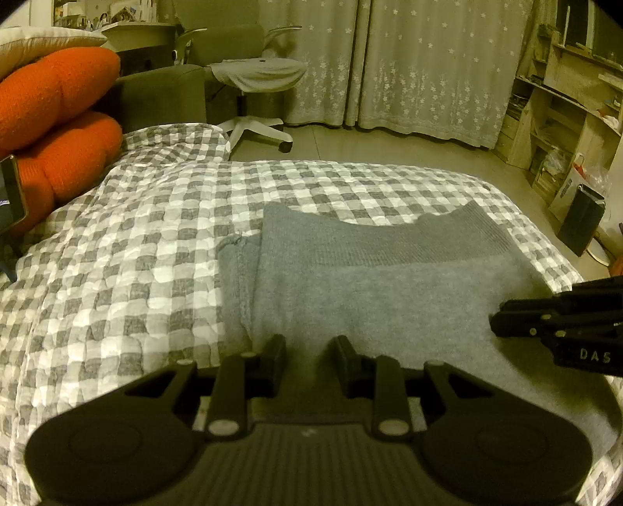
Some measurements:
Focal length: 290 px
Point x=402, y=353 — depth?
Roughly 6.4 in from the viewpoint.
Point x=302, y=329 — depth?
Roughly 6.7 in from the viewpoint.
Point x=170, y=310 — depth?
Roughly 7.7 in from the viewpoint.
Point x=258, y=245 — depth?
Roughly 8.8 in from the viewpoint.
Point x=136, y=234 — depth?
Roughly 9.7 in from the viewpoint.
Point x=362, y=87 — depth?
Roughly 59.5 in from the viewpoint.
